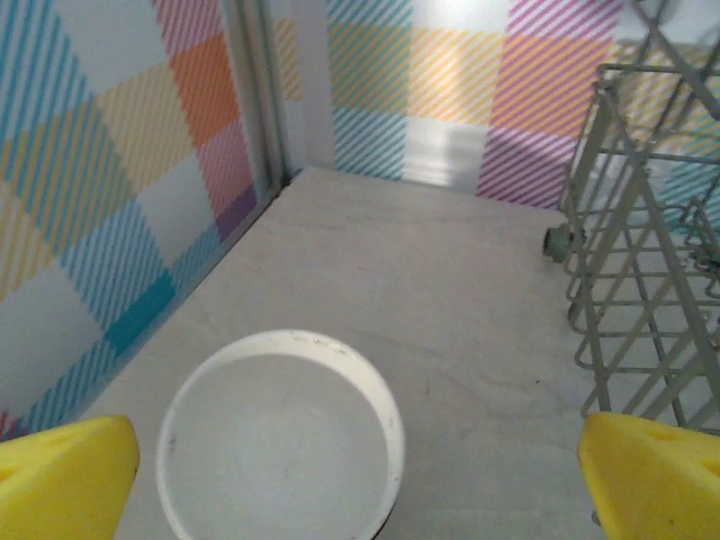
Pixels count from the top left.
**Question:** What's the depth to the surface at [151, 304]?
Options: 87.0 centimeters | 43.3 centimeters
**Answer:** 43.3 centimeters

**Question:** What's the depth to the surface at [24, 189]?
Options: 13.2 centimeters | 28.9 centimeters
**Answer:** 28.9 centimeters

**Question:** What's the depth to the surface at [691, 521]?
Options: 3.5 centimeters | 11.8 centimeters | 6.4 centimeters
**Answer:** 6.4 centimeters

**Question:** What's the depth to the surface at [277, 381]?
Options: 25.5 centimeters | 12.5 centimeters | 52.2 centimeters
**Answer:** 25.5 centimeters

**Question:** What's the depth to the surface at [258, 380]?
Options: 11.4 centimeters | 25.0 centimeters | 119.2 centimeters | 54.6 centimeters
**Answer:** 25.0 centimeters

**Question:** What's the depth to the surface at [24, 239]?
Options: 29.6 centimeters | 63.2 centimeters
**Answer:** 29.6 centimeters

